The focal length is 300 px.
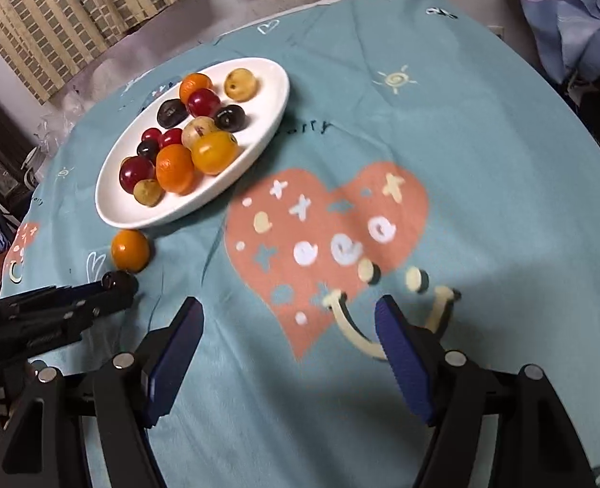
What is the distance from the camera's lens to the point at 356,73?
26.0cm

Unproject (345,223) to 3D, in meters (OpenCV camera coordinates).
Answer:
(0.030, -0.013, 0.189)

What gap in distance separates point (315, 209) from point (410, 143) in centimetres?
8.7

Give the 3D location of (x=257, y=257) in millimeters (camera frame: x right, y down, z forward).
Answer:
(-29, 9, 205)

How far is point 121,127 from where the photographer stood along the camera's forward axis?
1.358 ft

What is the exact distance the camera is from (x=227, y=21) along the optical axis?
802 mm

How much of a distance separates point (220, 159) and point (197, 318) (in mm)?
165

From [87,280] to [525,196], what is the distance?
0.412 metres

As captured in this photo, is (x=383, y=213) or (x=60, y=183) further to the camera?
(x=60, y=183)

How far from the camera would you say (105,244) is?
0.282 meters

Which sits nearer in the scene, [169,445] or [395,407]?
[395,407]

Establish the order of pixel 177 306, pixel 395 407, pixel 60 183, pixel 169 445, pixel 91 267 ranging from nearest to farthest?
pixel 395 407 < pixel 169 445 < pixel 177 306 < pixel 91 267 < pixel 60 183

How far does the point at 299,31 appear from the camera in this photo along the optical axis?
36.1 centimetres

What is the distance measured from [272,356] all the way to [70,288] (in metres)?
0.202

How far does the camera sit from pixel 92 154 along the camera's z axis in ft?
1.363

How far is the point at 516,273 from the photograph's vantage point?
135mm

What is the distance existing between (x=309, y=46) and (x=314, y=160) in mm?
213

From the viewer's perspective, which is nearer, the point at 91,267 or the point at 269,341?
the point at 269,341

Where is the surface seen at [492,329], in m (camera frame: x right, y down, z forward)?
(0.103, 0.047, 0.129)

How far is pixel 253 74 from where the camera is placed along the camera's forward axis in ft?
0.948

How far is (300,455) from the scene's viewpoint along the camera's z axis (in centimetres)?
13.5

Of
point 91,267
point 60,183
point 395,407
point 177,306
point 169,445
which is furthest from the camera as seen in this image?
point 60,183

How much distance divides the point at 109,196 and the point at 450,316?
34.7cm
